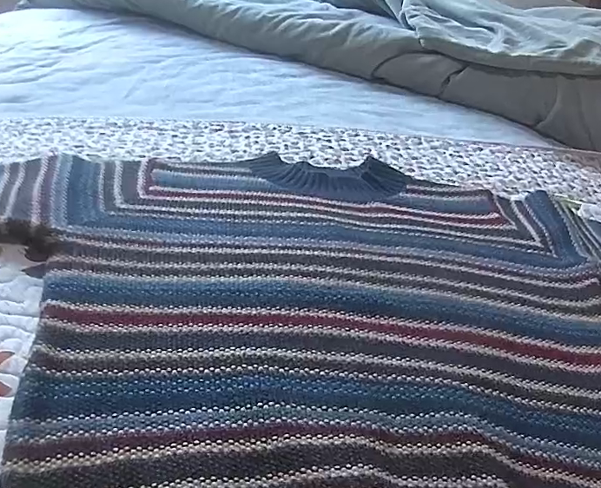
- nearest to cam (the surface at (61, 105)|the surface at (21, 293)): the surface at (21, 293)
- nearest to cam (the surface at (311, 265)|the surface at (315, 368)): the surface at (315, 368)
- nearest to cam (the surface at (535, 70)|the surface at (74, 295)): the surface at (74, 295)
- the surface at (13, 262) distance from viewpoint: 41.9 cm
